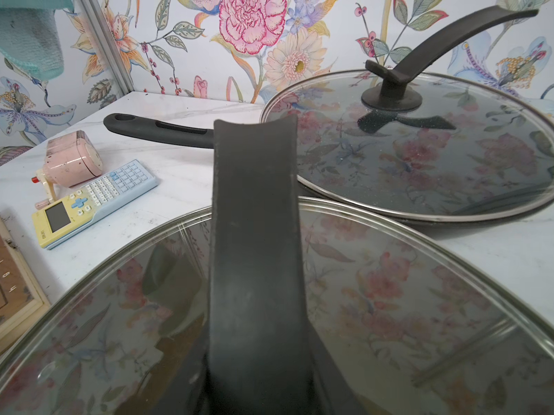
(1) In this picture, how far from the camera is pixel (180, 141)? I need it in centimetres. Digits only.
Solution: 27
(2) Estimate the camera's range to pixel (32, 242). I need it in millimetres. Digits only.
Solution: 286
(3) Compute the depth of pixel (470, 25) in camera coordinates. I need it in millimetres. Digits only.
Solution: 242
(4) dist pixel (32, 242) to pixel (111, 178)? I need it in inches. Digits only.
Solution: 5
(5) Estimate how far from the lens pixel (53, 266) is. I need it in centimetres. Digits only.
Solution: 26
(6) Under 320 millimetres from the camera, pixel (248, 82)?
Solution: no
